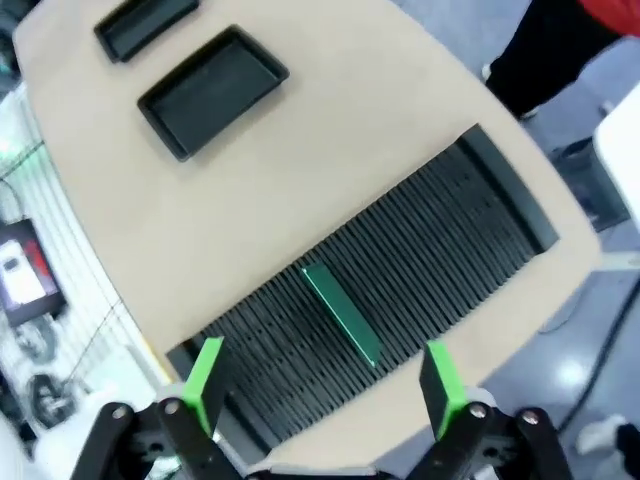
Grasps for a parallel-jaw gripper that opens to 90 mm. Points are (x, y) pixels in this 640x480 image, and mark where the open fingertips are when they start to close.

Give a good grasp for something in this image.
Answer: [[337, 347], [348, 275]]

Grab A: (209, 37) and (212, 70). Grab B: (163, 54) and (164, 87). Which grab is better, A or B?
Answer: A

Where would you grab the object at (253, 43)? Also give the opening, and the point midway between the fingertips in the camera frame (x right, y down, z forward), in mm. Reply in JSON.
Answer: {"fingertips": [[233, 107], [237, 142]], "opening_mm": 54, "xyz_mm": [-115, -170, 456]}

